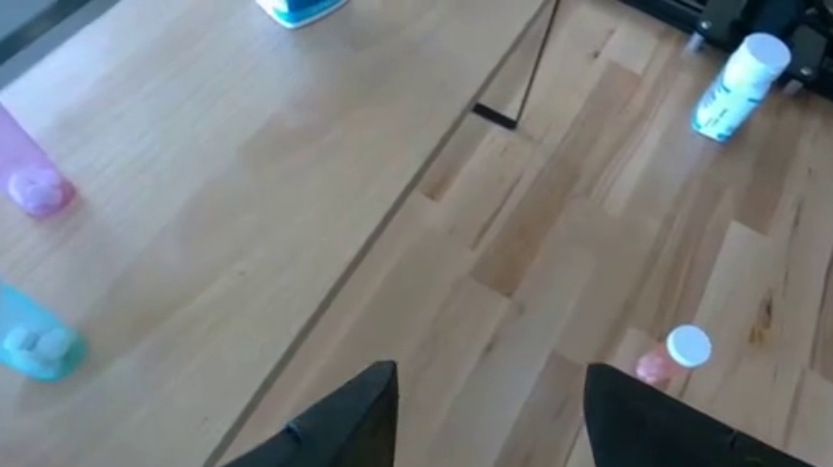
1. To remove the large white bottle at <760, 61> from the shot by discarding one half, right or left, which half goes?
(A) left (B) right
(B) right
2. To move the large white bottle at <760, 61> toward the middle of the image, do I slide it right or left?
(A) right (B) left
(B) left
